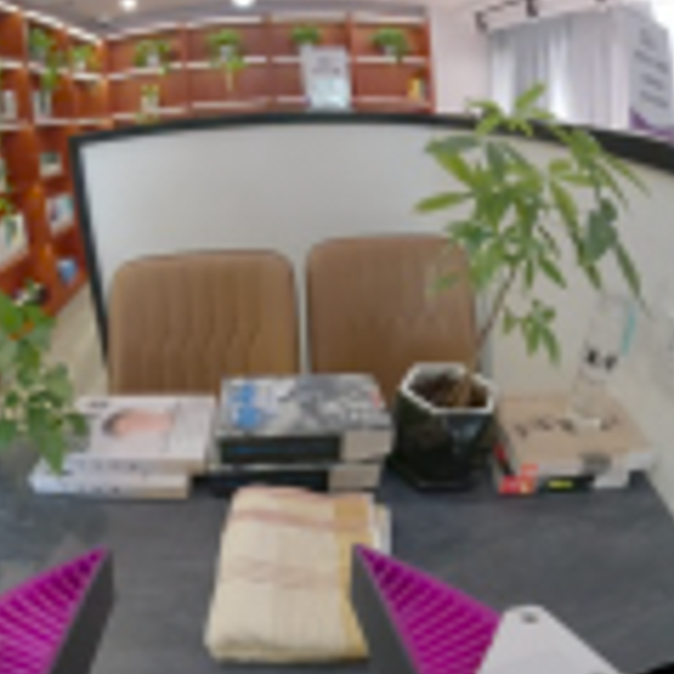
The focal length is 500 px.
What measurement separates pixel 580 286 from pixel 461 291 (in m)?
0.37

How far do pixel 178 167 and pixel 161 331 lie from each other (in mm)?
671

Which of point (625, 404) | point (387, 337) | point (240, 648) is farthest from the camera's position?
point (387, 337)

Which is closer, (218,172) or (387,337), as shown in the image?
(387,337)

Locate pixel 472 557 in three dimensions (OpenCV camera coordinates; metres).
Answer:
(0.161, 0.235, 0.495)

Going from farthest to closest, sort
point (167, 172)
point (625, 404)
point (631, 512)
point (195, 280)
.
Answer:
point (167, 172) > point (195, 280) > point (625, 404) > point (631, 512)

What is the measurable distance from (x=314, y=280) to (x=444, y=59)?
14.178 ft

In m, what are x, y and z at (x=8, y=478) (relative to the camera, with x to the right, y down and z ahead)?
(-0.445, 0.197, 0.556)

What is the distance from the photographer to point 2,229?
2.48 metres

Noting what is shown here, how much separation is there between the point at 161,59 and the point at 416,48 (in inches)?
98.96

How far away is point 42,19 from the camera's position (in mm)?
2583

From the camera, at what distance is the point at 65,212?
3.50 m

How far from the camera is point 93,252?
1.50 m

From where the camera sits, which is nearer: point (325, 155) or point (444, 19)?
point (325, 155)

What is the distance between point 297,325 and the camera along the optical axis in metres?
1.06

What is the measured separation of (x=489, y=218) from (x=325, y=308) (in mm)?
638

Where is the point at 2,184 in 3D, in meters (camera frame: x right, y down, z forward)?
(-1.951, -0.974, 2.393)

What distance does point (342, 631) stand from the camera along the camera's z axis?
1.267 ft

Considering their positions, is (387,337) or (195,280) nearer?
(195,280)

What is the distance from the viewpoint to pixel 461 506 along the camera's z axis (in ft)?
1.87

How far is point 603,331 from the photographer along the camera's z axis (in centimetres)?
57.7

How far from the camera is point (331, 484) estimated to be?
58.6 centimetres

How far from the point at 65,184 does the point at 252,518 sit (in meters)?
4.11
